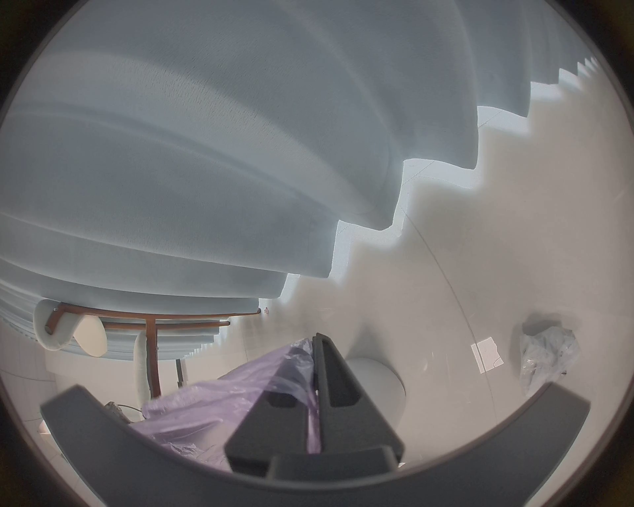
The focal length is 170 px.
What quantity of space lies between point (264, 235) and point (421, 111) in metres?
0.285

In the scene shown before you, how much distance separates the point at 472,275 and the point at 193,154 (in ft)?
1.477

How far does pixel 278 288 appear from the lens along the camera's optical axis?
1.640 ft

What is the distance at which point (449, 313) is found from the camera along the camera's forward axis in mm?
248

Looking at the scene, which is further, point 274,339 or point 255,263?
point 274,339

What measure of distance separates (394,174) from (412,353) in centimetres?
32.9

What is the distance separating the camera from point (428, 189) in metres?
0.303

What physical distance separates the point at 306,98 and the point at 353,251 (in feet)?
1.078

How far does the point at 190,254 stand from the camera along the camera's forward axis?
0.179m

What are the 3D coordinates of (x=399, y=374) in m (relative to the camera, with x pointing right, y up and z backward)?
(0.168, -0.240, -0.281)

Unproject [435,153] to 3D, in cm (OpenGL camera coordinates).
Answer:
(20.1, 17.1, -22.6)

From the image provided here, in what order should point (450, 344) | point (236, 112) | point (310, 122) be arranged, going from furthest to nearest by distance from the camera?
point (450, 344), point (310, 122), point (236, 112)

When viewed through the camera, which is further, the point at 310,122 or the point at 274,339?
the point at 274,339

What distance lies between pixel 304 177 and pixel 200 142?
119 mm

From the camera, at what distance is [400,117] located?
18.5 cm

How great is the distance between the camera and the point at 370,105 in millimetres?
169

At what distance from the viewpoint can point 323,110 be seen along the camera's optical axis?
12.5cm

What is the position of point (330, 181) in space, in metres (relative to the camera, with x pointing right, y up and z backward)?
(0.014, 0.077, -0.169)

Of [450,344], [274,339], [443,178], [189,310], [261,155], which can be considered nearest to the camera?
[261,155]

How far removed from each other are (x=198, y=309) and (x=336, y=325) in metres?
0.399

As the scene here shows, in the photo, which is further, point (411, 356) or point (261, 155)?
point (411, 356)

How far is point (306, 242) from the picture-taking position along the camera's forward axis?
0.325 meters

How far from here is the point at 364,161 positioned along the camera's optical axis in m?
0.185
